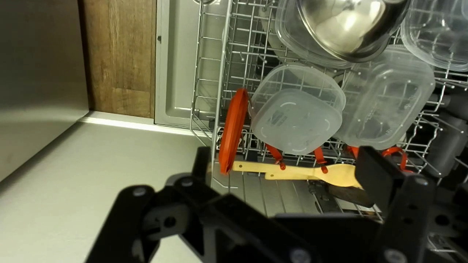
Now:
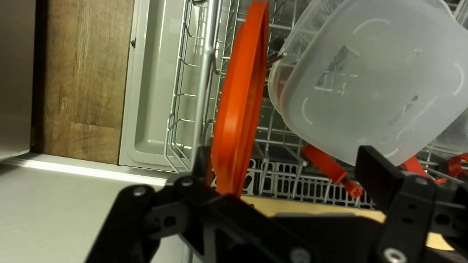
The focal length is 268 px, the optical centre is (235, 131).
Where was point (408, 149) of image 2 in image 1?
[311, 148]
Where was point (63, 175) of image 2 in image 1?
[115, 128]
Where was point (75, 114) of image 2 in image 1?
[114, 81]
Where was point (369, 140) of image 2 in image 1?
[293, 144]
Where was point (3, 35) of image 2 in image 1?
[64, 35]
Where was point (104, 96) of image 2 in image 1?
[135, 68]
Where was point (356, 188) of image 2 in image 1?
[283, 165]
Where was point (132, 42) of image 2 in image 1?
[158, 37]
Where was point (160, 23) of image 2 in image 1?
[177, 21]
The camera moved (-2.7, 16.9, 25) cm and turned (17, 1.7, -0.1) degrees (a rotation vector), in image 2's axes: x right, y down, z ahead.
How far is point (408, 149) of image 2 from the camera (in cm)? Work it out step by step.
Match in image 1: (311, 148)
Lens distortion: small
Without the rotation = (311, 148) rotated by (-17, -1.7, 0.1) degrees = (307, 232)
Parallax in x = 307 - 408 = -101 px
Pixels from centre = 307 - 235 = 72 px
Depth = (focal length · move right - pixels from centre · move ahead) / parallax = (268 · (-2.7) - 72 · 25) / (-101) = (-723.6 - 1800) / (-101) = -2523.6 / (-101) = 25.0 cm
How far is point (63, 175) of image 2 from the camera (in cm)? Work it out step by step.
Match in image 1: (115, 128)
Lens distortion: small
Without the rotation = (115, 128) rotated by (-17, -1.7, 0.1) degrees = (100, 210)
Parallax in x = 100 - 63 = 37 px
Pixels from centre = 100 - 235 = -135 px
Depth = (focal length · move right - pixels from centre · move ahead) / parallax = (268 · (-2.7) - (-135) · 25) / 37 = (-723.6 - (-3375)) / 37 = 2651.4 / 37 = 71.7 cm
